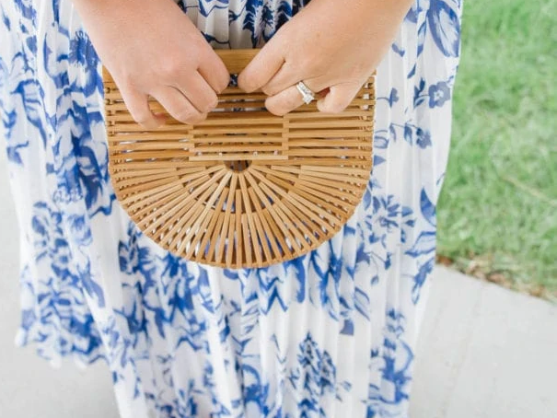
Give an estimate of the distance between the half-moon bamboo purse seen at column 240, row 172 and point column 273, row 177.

31 mm

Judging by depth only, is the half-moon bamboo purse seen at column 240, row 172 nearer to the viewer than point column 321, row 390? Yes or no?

yes

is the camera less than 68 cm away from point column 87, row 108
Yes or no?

no

